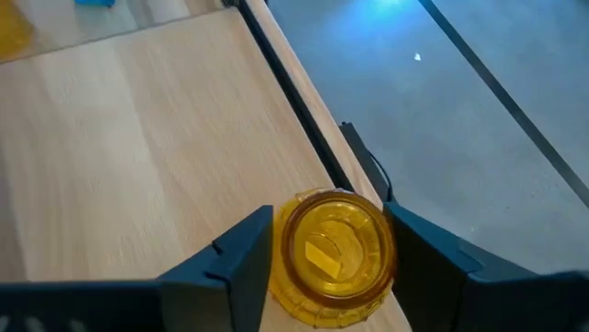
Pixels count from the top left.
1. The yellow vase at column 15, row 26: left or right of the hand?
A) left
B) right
A)
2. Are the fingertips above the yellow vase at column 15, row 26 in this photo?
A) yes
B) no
B)
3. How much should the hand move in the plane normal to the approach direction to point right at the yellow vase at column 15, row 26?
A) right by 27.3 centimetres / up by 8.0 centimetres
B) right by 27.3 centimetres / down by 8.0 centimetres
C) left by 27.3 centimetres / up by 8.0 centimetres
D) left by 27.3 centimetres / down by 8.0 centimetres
C)
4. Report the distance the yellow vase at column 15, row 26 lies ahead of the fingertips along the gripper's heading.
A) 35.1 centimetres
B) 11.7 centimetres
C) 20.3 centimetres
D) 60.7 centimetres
C)
